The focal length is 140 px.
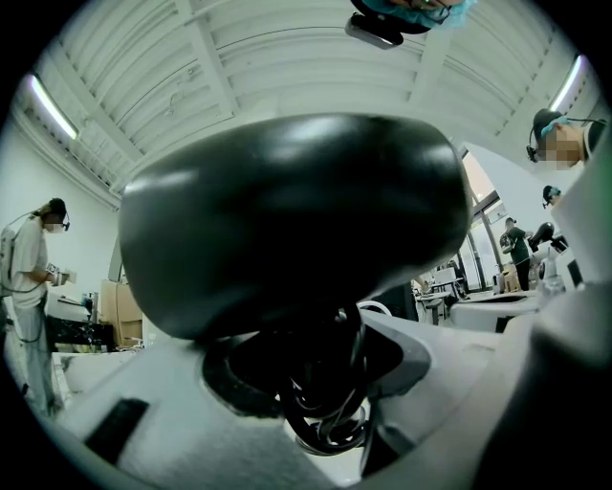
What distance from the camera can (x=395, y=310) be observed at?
799 millimetres

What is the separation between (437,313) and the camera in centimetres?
76.1

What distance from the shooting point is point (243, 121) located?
1.04 meters

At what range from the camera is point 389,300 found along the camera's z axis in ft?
2.73

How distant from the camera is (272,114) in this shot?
0.92 metres
